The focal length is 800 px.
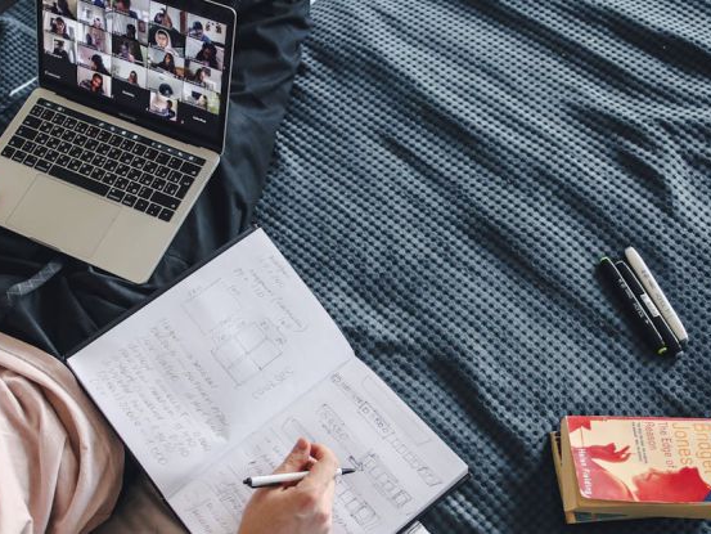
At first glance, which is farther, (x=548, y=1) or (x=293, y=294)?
(x=548, y=1)

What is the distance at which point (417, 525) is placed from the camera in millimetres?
896

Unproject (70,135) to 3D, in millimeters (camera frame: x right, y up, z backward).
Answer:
(-386, 177, -1055)

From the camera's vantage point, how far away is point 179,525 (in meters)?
0.89

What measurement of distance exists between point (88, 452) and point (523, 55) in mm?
849

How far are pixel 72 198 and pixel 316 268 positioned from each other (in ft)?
1.10

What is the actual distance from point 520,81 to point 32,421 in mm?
829

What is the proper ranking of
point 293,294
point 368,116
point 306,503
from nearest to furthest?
point 306,503 < point 293,294 < point 368,116

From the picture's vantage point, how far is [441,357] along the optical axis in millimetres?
1012

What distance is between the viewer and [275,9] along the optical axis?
47.5 inches

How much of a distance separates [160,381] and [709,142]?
83 cm

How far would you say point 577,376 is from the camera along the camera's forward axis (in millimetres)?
1000

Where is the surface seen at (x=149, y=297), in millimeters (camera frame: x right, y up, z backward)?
(-253, -38, -965)

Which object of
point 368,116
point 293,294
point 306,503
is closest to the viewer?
point 306,503

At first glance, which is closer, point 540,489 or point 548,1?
point 540,489

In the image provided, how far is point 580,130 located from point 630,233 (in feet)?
0.58

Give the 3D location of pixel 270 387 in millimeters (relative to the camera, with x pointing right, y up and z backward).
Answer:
(-101, -144, -942)

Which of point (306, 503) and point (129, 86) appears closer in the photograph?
point (306, 503)

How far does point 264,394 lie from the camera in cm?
94

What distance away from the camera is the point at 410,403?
0.98 metres

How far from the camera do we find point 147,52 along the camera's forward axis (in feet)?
3.27

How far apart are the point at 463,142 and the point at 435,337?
1.02 feet

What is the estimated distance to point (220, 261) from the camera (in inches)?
39.2
